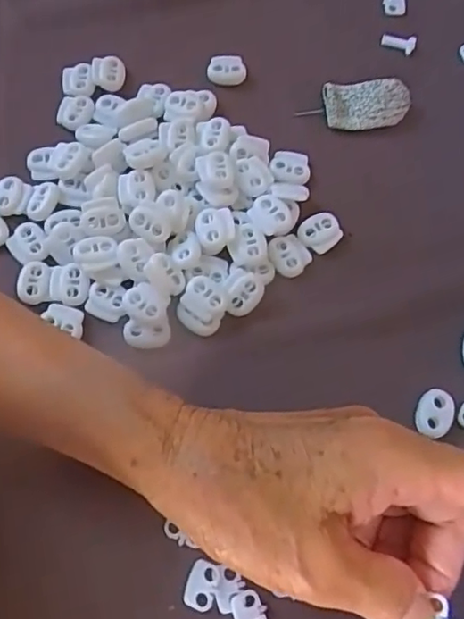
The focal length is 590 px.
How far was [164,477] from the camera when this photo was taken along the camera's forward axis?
20.4 centimetres

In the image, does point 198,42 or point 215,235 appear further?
point 198,42

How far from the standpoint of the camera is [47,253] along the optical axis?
11.41 inches

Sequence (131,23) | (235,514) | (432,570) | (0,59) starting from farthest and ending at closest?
(0,59) → (131,23) → (432,570) → (235,514)

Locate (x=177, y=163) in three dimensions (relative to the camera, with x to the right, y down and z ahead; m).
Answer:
(-0.029, -0.076, 0.301)

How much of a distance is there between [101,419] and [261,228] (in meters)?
0.134

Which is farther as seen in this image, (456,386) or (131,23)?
(131,23)

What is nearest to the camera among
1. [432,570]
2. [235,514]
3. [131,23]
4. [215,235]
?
[235,514]

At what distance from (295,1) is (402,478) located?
31.4cm

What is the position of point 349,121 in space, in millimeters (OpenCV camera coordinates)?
(65, -106, 331)

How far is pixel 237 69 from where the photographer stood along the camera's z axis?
0.339m

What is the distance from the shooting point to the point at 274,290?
297mm

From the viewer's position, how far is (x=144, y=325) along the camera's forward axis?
0.280m

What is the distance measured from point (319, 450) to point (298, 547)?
0.102ft

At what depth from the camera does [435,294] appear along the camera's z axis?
304mm

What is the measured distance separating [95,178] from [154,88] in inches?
2.81

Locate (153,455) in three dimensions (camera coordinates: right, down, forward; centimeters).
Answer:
(-2.8, 5.1, 20.7)

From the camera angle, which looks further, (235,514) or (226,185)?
(226,185)

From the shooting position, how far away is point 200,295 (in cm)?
28.2

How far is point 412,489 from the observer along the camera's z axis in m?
0.207

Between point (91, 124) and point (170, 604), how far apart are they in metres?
0.242

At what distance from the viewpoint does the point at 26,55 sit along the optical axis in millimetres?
491

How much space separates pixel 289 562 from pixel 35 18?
425 millimetres
